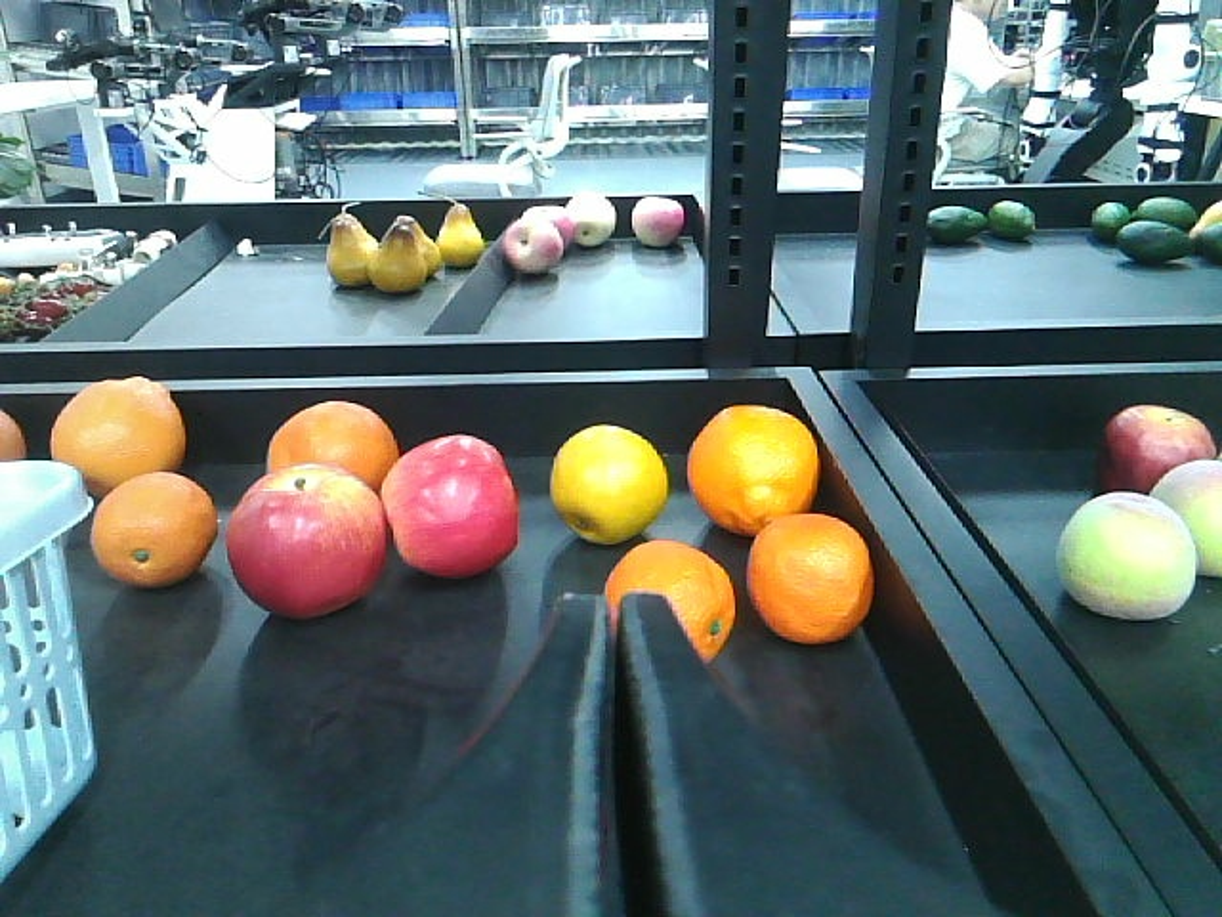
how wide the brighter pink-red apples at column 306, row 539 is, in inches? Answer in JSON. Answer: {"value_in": 3.7}
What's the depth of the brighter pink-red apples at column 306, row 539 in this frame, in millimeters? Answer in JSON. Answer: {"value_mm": 562}
